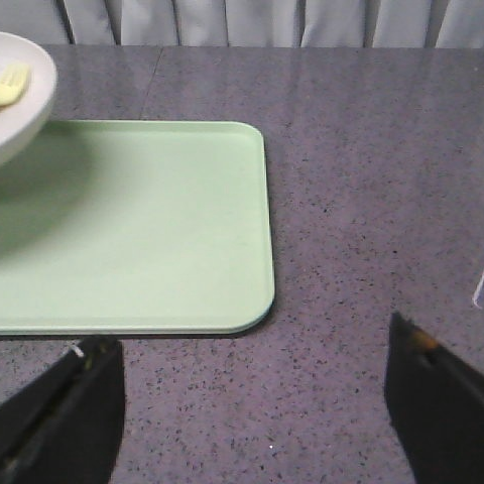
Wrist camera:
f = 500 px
**Advance the TCP 400 millimeters along its approach direction: would it remain short of the light-green tray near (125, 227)? Reply YES or NO.**
NO

**Measure the sideways offset of the light-green tray from the jaws. Reply in plain English.**
Taken left-right from the claw, the light-green tray is located 100 millimeters to the left.

